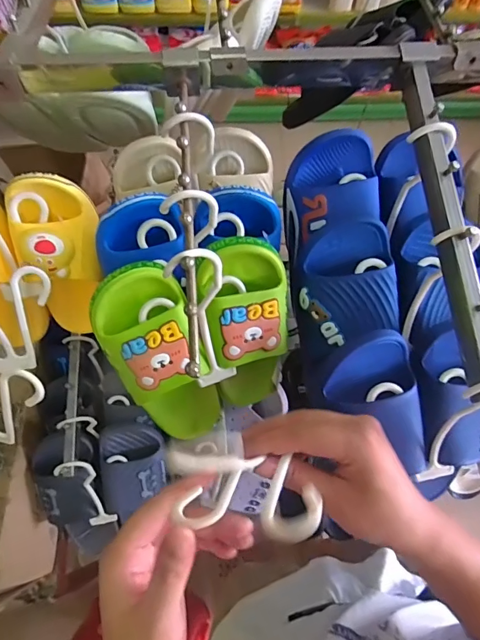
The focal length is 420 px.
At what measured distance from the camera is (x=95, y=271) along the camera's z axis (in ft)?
1.493

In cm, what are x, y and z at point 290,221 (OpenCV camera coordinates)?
(6.0, -11.7, 49.4)

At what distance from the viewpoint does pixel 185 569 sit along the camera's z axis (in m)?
0.256

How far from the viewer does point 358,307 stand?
1.408 feet

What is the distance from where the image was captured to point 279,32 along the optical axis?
2135mm

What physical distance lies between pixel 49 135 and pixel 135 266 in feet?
1.083

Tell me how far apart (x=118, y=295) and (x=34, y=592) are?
0.603 meters

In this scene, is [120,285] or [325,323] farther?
[325,323]

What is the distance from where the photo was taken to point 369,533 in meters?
0.300

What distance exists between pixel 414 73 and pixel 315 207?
0.153m

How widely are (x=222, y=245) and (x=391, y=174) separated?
232 millimetres

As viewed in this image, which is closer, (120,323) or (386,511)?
(386,511)

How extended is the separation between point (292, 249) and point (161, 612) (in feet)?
1.253

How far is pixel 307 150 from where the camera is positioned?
1.548 feet

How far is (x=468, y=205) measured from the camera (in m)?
0.502

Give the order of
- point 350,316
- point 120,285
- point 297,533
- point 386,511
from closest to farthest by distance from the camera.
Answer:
point 297,533 → point 386,511 → point 120,285 → point 350,316

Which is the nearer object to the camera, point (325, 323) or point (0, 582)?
point (325, 323)

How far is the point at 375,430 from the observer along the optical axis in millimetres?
317

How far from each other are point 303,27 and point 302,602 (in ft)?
7.512

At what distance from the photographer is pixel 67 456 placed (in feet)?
1.884

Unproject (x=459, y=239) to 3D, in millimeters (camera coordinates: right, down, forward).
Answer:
(171, -62, 325)

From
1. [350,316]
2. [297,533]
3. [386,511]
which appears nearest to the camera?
[297,533]

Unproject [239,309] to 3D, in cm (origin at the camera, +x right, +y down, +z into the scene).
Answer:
(0.0, -1.0, 40.0)
